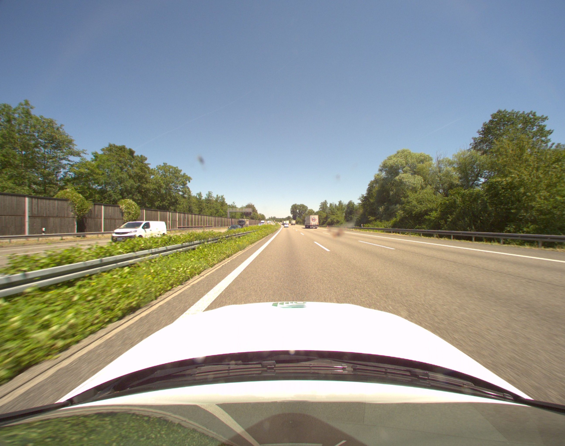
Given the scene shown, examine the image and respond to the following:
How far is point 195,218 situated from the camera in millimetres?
55236

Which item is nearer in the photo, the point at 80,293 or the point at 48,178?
the point at 80,293

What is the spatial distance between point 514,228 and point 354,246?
12404 millimetres

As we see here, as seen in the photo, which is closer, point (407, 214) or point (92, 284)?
point (92, 284)

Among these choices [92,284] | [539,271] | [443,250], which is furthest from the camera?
[443,250]

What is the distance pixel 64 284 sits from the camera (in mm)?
4129

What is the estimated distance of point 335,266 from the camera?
7272 mm

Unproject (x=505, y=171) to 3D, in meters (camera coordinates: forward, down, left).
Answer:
(16.50, -3.92, -17.10)

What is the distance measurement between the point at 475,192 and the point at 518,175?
3.44 metres

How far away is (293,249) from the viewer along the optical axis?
12.5 m

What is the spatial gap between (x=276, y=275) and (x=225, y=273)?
5.51 feet

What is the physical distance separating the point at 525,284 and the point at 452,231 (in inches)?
568

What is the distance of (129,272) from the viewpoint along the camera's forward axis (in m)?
5.18

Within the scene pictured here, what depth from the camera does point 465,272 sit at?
6141mm

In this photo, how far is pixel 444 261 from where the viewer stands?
313 inches

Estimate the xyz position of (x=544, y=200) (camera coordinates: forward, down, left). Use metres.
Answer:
(15.79, -1.54, -19.29)

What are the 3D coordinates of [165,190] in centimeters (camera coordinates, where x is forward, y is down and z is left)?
(4476, -651, 2559)

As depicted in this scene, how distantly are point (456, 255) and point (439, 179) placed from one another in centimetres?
4675

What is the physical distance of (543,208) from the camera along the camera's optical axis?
13.9 meters

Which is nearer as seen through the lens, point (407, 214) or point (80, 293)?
point (80, 293)

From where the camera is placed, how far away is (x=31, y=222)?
1999 centimetres

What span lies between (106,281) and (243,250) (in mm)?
8878

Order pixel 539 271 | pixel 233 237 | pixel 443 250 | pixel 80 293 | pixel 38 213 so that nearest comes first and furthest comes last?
pixel 80 293, pixel 539 271, pixel 443 250, pixel 233 237, pixel 38 213
